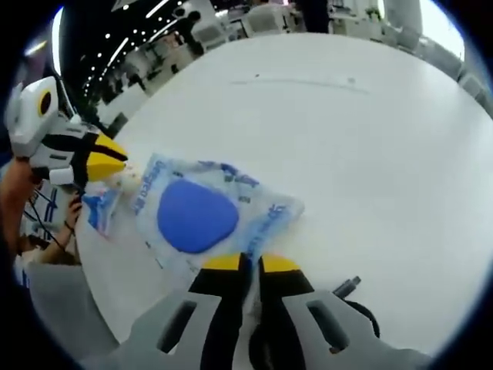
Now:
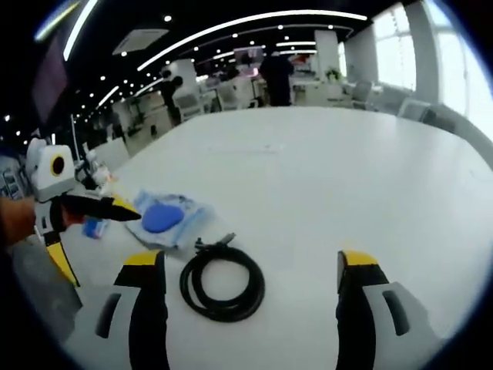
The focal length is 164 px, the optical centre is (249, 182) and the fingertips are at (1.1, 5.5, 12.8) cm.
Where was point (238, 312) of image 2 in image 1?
out of view
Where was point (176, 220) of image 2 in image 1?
[227, 228]
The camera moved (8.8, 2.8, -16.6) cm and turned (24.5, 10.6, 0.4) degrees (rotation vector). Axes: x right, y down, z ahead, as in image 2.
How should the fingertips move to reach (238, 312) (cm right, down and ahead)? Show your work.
Match in image 1: out of view, so can't triangulate
Depth by eye ≈ 13.9 cm
Right of the camera ≈ -1.2 cm
Down from the camera ≈ 14.5 cm
From the fingertips = (right, down, depth) - fingertips = (-1.2, 14.5, 13.9) - (1.1, 5.5, 12.8) = (-2.3, 9.0, 1.1) cm
Would the fingertips close on that exact spot? no
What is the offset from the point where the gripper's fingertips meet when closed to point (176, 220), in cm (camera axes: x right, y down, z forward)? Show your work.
Match in image 1: (227, 228)
Lens distortion: small
Without the rotation = (227, 228) rotated by (-24.5, -10.6, -0.4) degrees = (185, 326)
Shift in y = 326 - 220 = 106 px
Pixels from centre = 326 - 182 = 144 px
Depth = (focal length · move down - pixels from centre · move ahead) / shift = (164 · 2.8 - 144 · (-16.6)) / 106 = (459.2 - (-2390.4)) / 106 = 2849.6 / 106 = 26.9 cm
Right of the camera ≈ -13.1 cm
Down from the camera ≈ 6.8 cm
From the fingertips = (right, down, depth) - fingertips = (-13.1, 6.8, 26.9) - (1.1, 5.5, 12.8) = (-14.2, 1.3, 14.1) cm
Would the fingertips close on that exact spot? no
